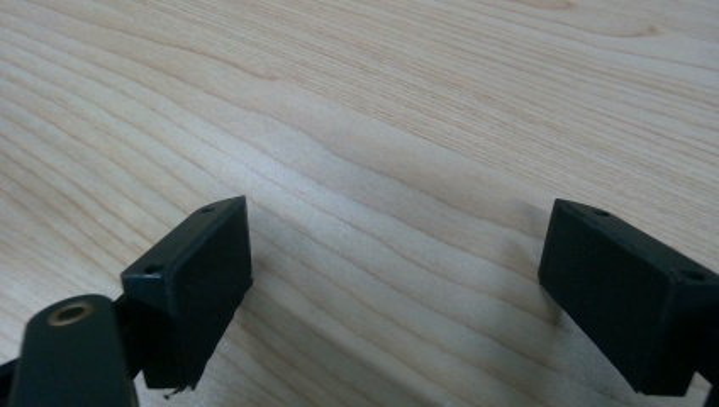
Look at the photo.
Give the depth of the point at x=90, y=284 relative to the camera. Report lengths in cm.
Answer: 10.2 cm
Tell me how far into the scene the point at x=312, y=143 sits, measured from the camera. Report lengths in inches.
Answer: 4.8 in
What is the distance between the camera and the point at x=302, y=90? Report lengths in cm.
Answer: 13.4 cm
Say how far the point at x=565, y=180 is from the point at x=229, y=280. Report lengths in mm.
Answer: 103 mm
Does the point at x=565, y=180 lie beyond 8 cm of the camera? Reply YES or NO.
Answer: YES
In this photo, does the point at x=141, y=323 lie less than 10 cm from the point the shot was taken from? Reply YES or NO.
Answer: YES
